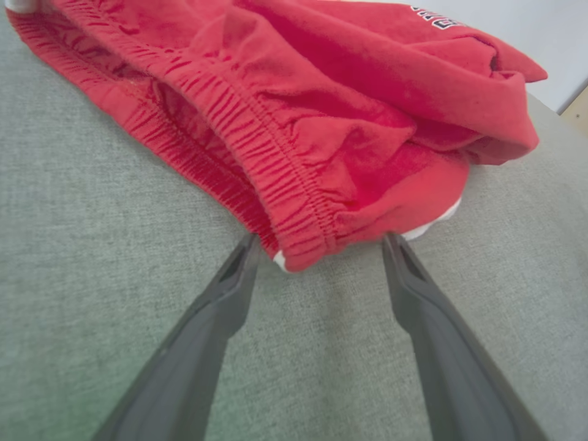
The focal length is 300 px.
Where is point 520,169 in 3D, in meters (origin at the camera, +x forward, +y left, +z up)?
(0.248, -0.203, 0.046)

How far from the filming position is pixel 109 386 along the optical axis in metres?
0.088

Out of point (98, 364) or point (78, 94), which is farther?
point (78, 94)

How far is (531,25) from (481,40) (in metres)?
0.847

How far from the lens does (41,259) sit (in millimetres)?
101

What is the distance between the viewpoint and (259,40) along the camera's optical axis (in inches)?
4.60

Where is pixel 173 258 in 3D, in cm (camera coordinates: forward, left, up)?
(11.4, 4.5, -1.5)

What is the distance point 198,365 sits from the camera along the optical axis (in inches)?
2.58

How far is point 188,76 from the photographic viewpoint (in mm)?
117

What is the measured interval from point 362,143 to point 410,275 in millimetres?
62

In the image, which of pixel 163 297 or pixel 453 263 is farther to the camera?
pixel 453 263

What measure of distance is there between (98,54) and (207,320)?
0.156 m

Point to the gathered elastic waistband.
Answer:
[268, 154]

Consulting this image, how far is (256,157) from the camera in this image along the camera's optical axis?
0.108m

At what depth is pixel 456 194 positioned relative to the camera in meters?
0.142

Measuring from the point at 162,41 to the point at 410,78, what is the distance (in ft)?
0.403

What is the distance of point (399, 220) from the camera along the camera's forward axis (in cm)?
12.4

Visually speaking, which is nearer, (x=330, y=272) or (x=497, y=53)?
(x=330, y=272)
